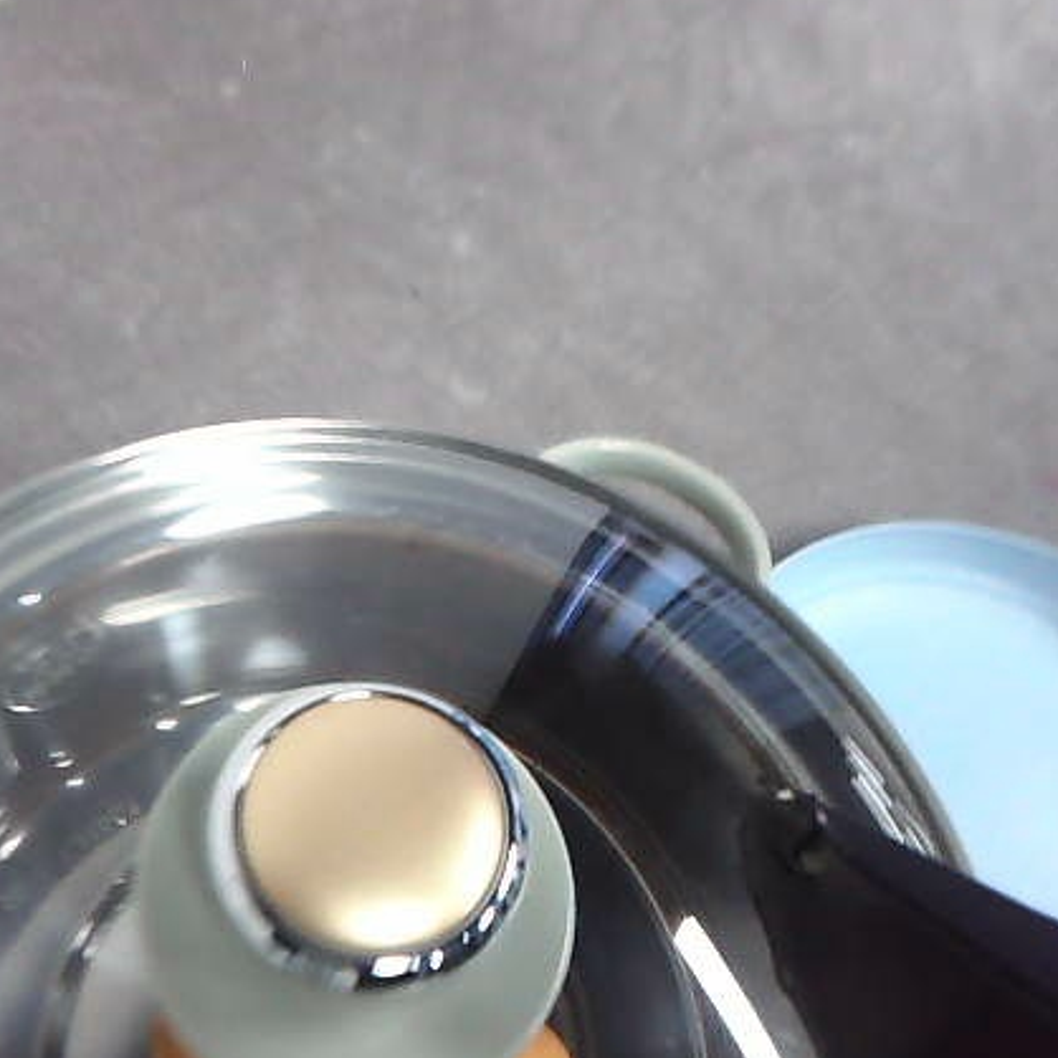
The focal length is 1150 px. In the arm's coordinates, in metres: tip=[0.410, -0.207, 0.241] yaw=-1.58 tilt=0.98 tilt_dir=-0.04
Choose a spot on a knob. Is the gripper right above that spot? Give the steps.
Knob: at (365, 894)
Spot straight below the gripper: (349, 922)
Offset right in the image ≈ 0.002 m
Offset up in the image ≈ 0.004 m
Image right, in the arm's axes = (cos(yaw), sin(yaw)) = (cos(-1.58), sin(-1.58)) = (-0.009, -1.000)
Image up, in the arm's axes = (-sin(yaw), cos(yaw)) = (1.000, -0.009)
Move = offset right · image right + offset up · image up = 0.002 · (-0.009, -1.000) + 0.004 · (1.000, -0.009) = (0.004, -0.002) m
New position = tip + move = (0.410, -0.207) + (0.004, -0.002) = (0.414, -0.209) m
Length of the move = √(0.004² + (-0.002)²) = 0.004 m
Lined up (within 0.02 m)? 0.004 < 0.02, so yes
